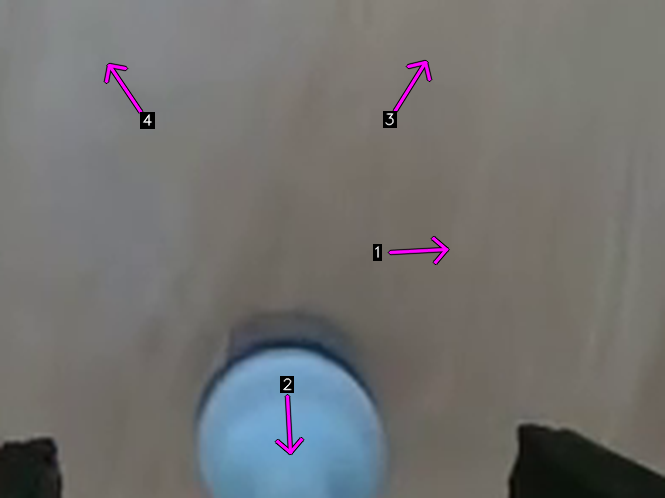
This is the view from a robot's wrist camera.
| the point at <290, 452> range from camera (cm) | 10.0 |
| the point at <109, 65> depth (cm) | 13.0 |
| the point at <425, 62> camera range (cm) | 13.1 |
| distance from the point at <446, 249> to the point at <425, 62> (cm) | 2.2 |
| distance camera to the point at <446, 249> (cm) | 13.3 |
